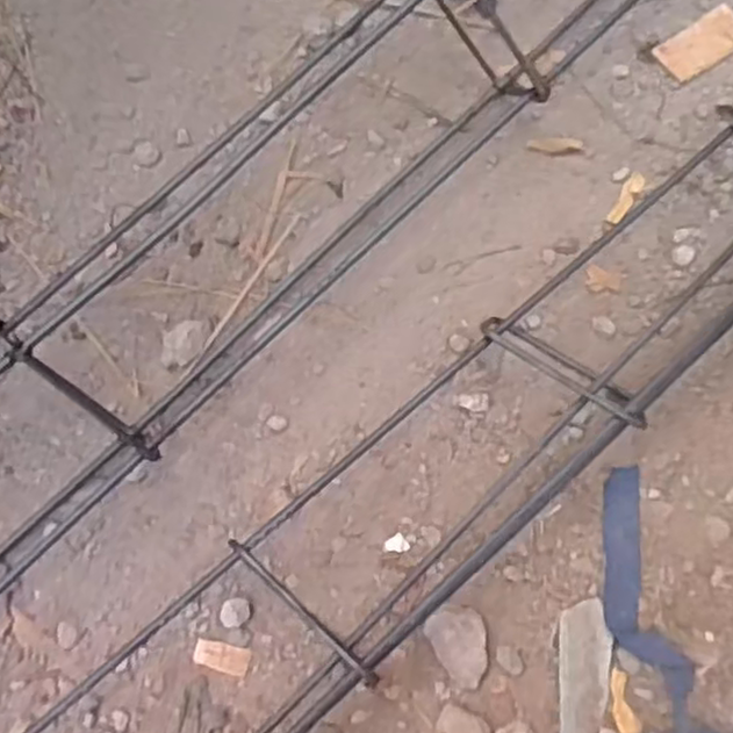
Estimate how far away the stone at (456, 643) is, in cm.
51.5
